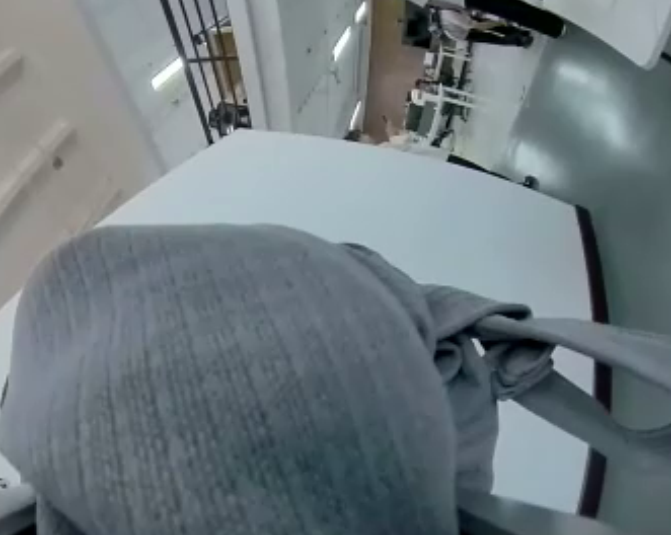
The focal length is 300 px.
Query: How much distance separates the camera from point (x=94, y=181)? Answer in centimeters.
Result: Roughly 491.4 centimeters from the viewpoint.
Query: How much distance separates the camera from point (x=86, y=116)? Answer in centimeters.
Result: Roughly 411.5 centimeters from the viewpoint.
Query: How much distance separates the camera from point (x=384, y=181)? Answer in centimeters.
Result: Roughly 159.4 centimeters from the viewpoint.
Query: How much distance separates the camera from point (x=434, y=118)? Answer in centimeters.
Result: Roughly 678.9 centimeters from the viewpoint.
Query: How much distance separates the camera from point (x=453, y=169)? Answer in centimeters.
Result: Roughly 174.9 centimeters from the viewpoint.
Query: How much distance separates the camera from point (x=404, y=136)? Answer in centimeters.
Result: Roughly 267.0 centimeters from the viewpoint.
